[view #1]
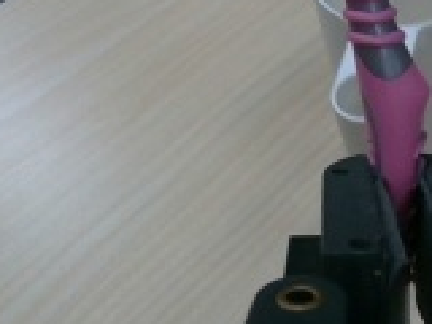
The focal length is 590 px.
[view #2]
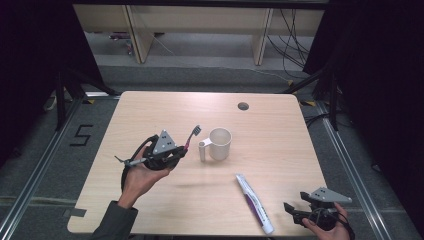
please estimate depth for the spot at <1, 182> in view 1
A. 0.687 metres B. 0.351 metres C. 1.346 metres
B
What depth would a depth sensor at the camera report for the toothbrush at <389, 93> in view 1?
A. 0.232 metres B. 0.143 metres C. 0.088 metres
C
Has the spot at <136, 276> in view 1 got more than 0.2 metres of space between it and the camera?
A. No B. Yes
B
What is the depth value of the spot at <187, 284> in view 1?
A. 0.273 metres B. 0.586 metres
A
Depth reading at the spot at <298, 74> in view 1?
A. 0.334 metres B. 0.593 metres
A
